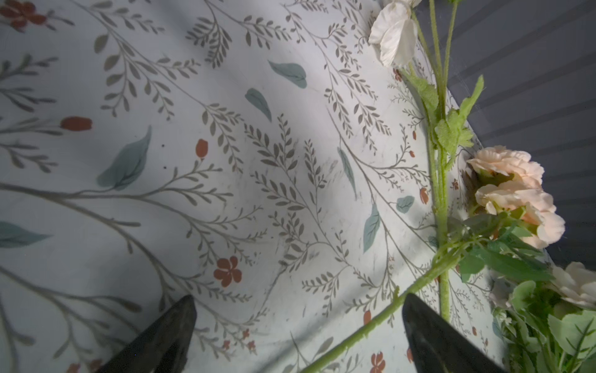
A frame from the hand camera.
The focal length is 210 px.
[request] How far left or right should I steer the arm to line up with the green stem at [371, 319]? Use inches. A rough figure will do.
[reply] It's 2 in to the right.
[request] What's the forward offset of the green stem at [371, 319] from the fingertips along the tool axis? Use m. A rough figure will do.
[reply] About 0.03 m.
